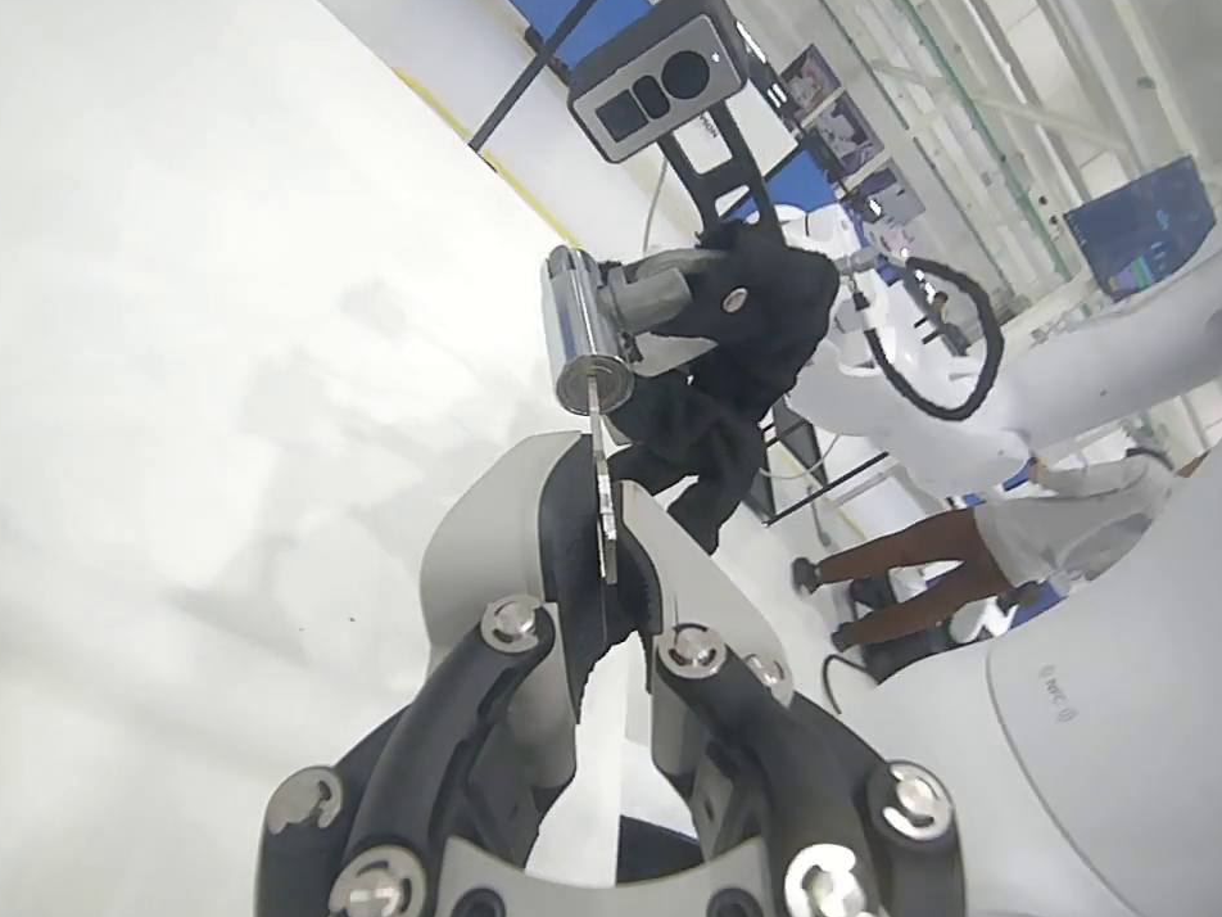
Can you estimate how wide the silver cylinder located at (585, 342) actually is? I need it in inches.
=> 0.7 inches
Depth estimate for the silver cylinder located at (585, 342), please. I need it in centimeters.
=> 13.4 centimeters
